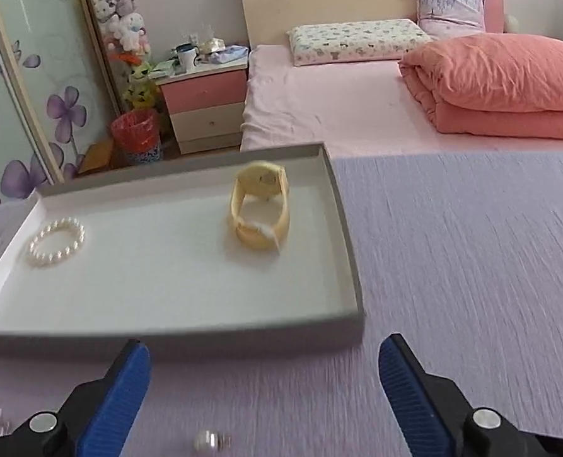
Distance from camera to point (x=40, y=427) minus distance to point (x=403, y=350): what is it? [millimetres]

-38

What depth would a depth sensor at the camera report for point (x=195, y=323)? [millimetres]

256

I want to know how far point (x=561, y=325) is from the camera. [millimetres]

210

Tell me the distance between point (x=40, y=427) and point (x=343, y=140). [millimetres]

1078

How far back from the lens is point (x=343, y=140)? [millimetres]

1077

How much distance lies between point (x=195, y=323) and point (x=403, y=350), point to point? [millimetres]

182

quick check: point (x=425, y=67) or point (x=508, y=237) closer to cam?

point (x=508, y=237)

